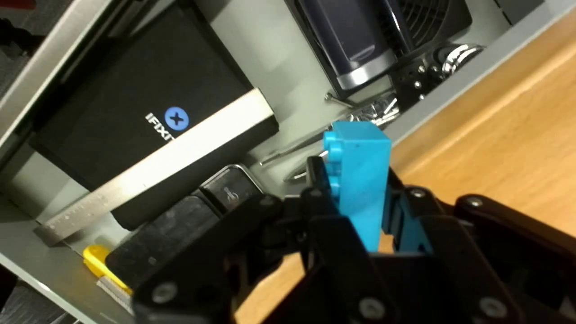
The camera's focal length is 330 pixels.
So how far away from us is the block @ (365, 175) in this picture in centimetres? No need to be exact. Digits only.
14
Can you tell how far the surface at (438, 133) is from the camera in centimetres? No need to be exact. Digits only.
17
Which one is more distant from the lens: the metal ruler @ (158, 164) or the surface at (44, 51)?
metal ruler @ (158, 164)
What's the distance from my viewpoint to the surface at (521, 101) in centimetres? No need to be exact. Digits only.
16
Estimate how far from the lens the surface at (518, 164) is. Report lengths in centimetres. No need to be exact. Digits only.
17
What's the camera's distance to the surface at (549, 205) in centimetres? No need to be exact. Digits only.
18
